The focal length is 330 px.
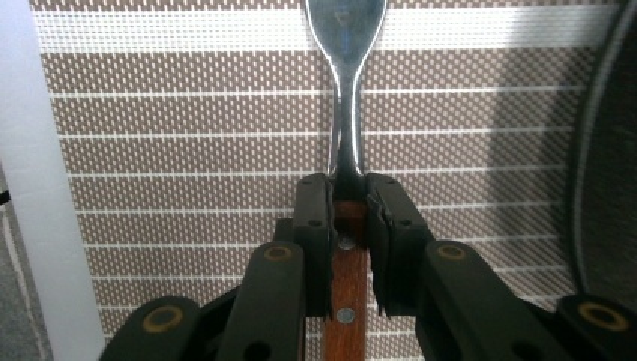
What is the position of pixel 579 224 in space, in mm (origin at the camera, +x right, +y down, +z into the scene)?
(73, 12, 91)

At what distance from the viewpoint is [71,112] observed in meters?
0.101

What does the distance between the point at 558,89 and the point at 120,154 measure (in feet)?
0.464

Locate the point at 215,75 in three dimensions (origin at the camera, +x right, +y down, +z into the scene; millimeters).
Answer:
(-31, -32, 99)

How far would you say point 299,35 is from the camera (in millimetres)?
96

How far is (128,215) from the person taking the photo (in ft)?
0.369

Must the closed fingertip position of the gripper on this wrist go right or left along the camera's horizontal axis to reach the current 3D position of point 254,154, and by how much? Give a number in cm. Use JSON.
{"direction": "left", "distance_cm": 2.9}

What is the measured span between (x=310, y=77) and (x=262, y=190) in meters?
0.040

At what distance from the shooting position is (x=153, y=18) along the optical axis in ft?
0.308

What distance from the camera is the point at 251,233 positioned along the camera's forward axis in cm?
11.5

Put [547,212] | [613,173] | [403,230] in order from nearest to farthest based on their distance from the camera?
[403,230]
[613,173]
[547,212]

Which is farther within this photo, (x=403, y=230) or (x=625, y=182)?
(x=625, y=182)

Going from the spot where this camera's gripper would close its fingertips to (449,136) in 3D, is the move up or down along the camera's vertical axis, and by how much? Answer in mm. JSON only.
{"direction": "up", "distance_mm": 21}

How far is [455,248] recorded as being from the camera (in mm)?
70

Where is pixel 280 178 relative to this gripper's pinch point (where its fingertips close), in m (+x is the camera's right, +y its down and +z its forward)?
(-0.021, -0.007, -0.003)

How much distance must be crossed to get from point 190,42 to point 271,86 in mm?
27

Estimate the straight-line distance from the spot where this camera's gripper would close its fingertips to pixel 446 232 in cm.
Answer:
3.9

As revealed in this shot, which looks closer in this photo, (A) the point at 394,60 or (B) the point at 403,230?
(B) the point at 403,230

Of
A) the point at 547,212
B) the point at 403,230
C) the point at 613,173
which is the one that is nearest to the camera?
the point at 403,230

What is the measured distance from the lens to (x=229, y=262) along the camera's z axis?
118mm

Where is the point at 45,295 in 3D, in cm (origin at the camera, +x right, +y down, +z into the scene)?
(-10.3, 4.3, 12.2)

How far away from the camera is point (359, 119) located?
98 millimetres

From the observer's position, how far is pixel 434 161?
0.108m

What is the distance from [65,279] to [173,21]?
10.1cm

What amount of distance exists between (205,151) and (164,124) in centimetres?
1.5

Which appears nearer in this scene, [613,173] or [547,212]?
[613,173]
